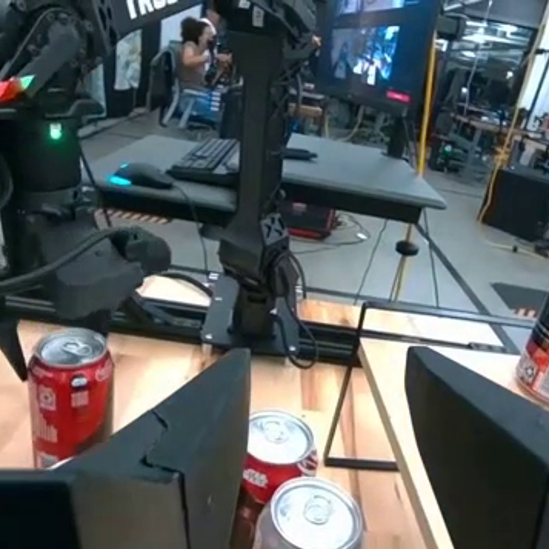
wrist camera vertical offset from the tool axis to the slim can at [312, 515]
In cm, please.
down: 17.7 centimetres
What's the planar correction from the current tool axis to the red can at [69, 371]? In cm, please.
left: 15.6 centimetres, then down: 11.8 centimetres
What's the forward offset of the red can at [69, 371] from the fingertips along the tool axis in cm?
19.3 centimetres
